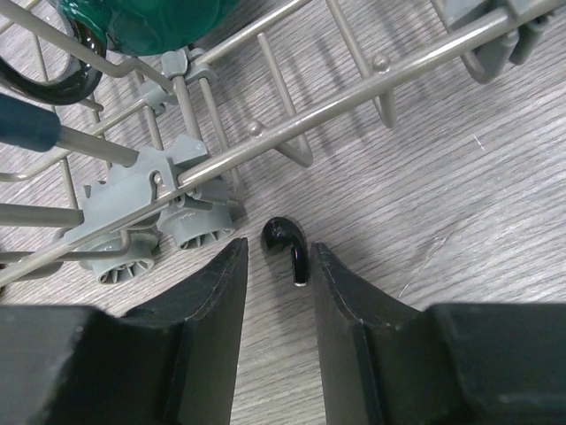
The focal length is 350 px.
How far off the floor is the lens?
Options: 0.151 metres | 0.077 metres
0.151 metres

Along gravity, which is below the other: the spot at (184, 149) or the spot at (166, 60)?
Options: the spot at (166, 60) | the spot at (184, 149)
the spot at (166, 60)

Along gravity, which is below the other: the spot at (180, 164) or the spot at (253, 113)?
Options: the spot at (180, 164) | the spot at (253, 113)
the spot at (253, 113)

